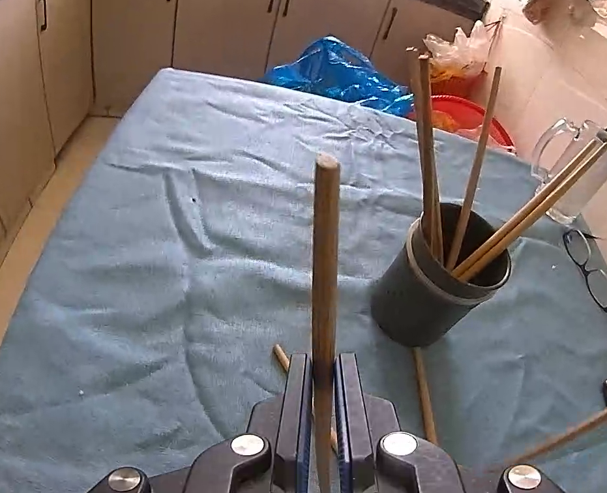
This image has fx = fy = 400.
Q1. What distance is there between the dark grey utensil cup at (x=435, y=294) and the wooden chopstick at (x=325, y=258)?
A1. 19.1 cm

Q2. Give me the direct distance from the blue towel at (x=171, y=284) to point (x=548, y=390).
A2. 36.5 cm

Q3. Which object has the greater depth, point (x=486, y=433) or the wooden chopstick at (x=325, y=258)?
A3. point (x=486, y=433)

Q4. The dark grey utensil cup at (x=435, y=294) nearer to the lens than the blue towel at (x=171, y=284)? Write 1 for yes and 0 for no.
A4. 1

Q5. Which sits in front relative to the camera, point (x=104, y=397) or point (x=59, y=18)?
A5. point (x=104, y=397)

